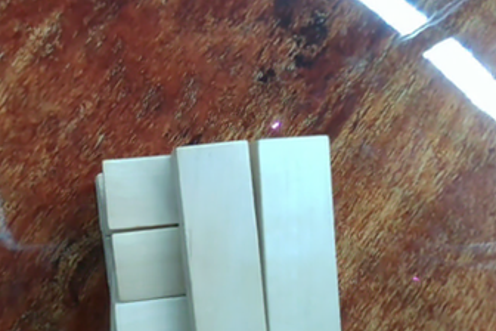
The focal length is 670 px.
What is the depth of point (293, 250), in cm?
22.9
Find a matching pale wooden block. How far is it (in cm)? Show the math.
Pixel: (291, 160)
Endpoints: (262, 249), (334, 244)
Size in pixels = √((334 − 262)² + (249 − 244)²) = 72 px
Actual size ≈ 2.5 cm
Distance = focal length × actual size ÷ size in pixels = 670 × 2.5 ÷ 72 = 23.3 cm
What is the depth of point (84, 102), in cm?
32.5
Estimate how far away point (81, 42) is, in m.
0.325
